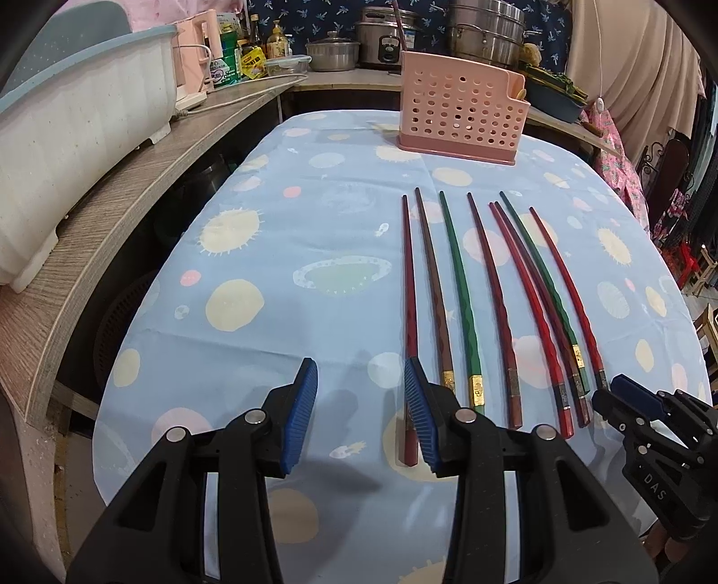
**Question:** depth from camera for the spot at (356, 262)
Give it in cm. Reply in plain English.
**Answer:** In camera coordinates, the spot at (356, 262) has a depth of 21.6 centimeters.

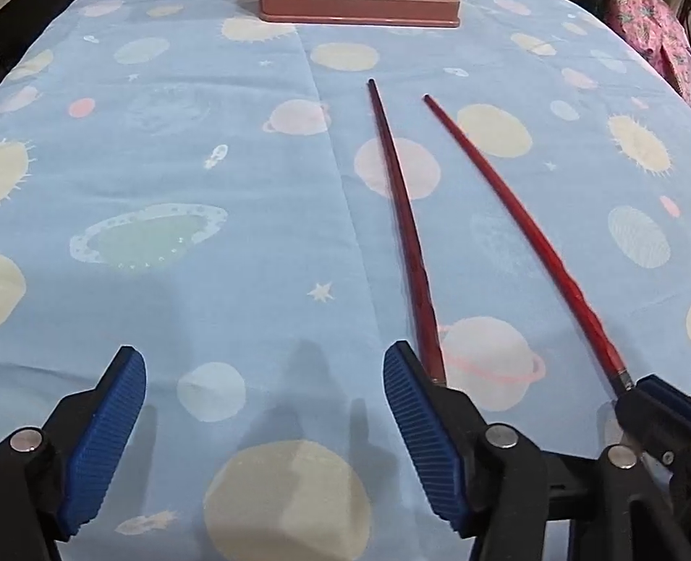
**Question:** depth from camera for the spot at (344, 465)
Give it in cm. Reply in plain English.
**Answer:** In camera coordinates, the spot at (344, 465) has a depth of 14.4 centimeters.

